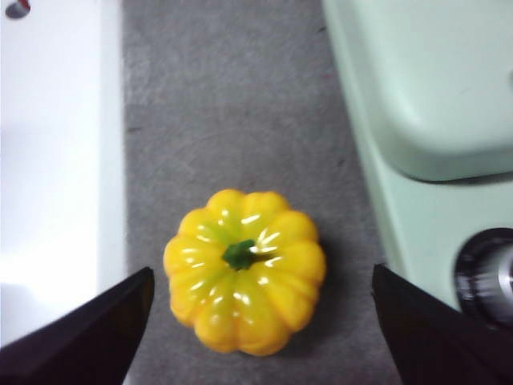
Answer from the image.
Question: remaining gripper advance to the pumpkin?
Answer: Around 3.5 cm.

Question: what sideways move puts the gripper in line with the pumpkin?
Answer: 0.9 cm to the left.

